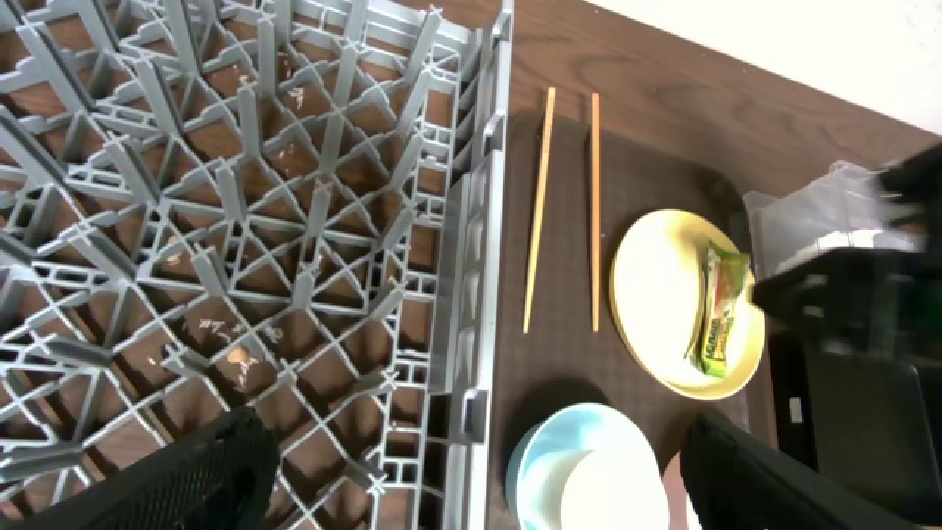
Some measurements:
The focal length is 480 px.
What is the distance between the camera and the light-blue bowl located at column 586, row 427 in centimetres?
Around 36.1cm.
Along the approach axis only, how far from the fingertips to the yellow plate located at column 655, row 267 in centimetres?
Around 35.2cm.
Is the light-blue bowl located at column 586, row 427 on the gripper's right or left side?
Right.
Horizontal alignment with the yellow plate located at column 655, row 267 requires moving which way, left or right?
Right.
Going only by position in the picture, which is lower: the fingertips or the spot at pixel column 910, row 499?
The spot at pixel column 910, row 499.
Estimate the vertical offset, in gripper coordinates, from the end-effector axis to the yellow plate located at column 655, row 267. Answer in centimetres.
13.7cm down.
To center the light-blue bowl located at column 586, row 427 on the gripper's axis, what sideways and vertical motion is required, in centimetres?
8.5cm right, 19.7cm down.
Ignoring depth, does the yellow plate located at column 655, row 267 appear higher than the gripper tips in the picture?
Yes.
